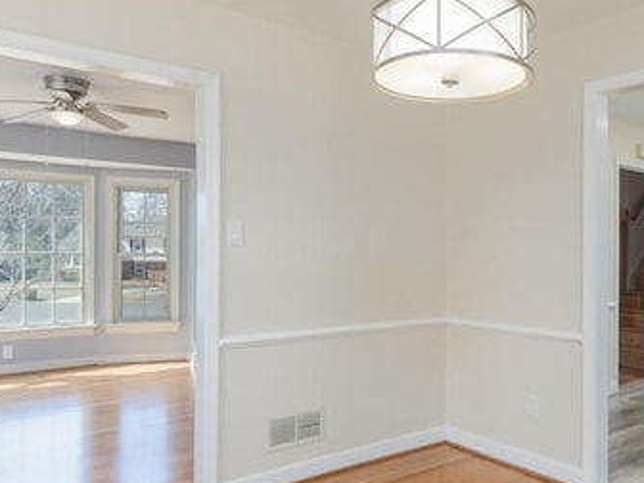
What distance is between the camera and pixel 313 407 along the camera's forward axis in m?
3.54

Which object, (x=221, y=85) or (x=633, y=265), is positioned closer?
(x=221, y=85)

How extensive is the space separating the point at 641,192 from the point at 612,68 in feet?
13.7

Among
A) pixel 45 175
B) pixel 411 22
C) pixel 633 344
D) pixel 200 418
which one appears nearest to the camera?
pixel 411 22

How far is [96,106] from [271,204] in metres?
2.04

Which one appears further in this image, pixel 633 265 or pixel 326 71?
pixel 633 265

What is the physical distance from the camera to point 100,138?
6.97m

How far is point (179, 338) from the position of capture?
7639 mm

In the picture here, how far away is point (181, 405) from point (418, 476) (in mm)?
2641

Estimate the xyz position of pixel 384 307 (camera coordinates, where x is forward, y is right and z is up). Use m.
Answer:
(3.81, 0.40, -0.41)

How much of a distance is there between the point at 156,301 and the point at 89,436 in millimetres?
3112

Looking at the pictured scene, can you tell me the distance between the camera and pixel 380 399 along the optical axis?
3.79m

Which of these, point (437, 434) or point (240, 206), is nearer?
point (240, 206)

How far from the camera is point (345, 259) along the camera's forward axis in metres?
3.67

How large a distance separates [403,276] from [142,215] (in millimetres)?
4561

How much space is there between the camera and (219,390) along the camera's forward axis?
10.6 ft

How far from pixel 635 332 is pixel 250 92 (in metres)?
4.82

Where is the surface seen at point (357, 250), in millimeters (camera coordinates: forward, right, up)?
(3719, 225, -54)

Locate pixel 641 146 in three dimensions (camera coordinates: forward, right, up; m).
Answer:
(5.45, 3.03, 0.91)

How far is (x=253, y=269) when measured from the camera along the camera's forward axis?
3.36m

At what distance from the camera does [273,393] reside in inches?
134

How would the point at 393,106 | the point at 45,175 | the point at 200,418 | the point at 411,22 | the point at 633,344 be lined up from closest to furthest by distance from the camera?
the point at 411,22 < the point at 200,418 < the point at 393,106 < the point at 633,344 < the point at 45,175

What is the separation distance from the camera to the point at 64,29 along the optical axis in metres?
2.90
